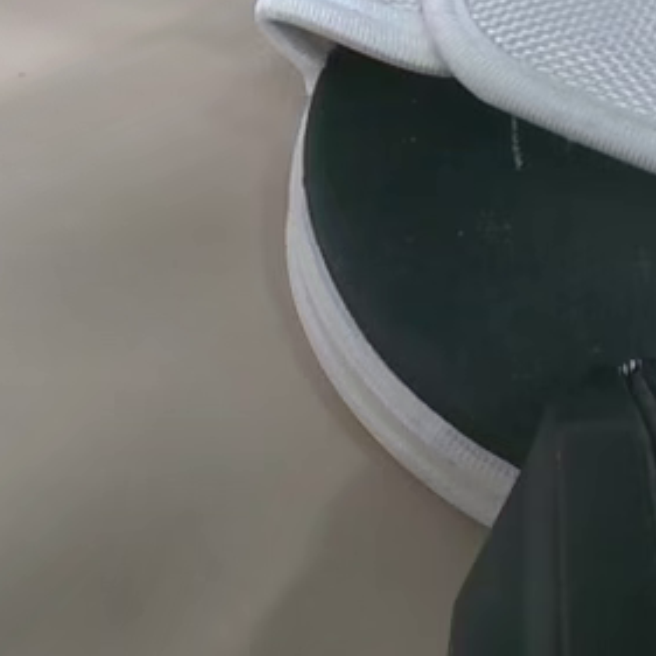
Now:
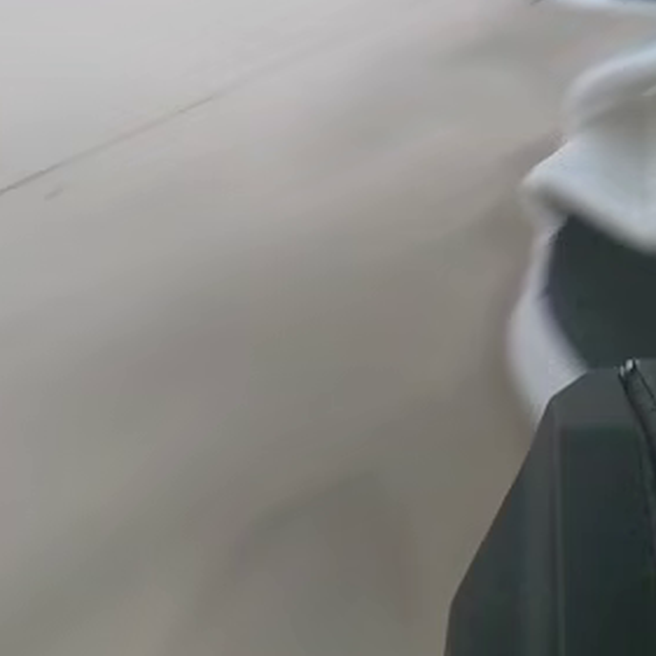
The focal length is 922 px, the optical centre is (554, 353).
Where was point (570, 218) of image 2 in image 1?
moved
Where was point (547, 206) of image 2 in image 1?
moved
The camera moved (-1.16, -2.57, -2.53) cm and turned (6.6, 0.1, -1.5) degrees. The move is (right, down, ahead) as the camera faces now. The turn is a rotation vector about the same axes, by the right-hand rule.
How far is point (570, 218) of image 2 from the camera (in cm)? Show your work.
Same point in image 1: it moved, so can't triangulate
Depth by eye ≈ 17.7 cm
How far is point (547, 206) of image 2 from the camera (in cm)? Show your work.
Same point in image 1: it moved, so can't triangulate
Depth by eye ≈ 18.0 cm
